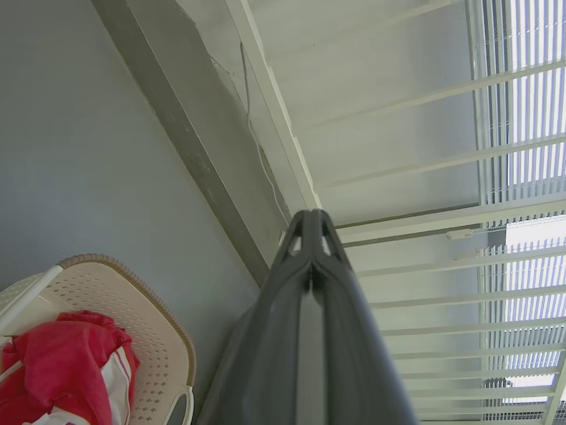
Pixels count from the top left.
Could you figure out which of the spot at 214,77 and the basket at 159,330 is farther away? the spot at 214,77
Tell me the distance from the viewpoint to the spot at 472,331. 108.1 cm
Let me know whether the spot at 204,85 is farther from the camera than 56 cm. yes
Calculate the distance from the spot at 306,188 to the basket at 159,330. 51.9 cm
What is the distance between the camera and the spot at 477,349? 116.1 cm
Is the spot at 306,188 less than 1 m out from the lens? yes
